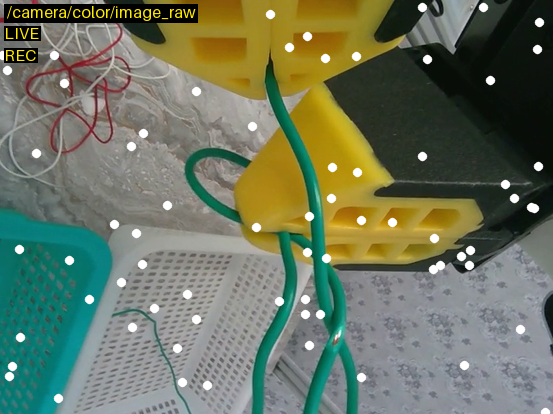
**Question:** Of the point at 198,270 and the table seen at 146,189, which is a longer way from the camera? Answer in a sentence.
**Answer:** That would be the point at 198,270.

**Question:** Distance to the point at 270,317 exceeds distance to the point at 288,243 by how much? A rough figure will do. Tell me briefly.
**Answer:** Close to 38 cm.

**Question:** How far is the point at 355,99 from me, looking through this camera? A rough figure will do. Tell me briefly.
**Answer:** 9 cm from the camera.

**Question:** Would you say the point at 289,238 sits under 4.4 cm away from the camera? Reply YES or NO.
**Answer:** NO

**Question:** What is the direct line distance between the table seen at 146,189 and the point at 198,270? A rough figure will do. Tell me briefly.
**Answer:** Straight line: 14 cm.

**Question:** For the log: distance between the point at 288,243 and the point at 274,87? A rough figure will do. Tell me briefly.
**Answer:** About 4 cm, straight-line.

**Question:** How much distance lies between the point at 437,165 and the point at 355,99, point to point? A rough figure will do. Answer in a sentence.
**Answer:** It's about 3 cm.

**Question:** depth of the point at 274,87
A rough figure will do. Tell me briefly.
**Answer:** Approximately 8 cm.

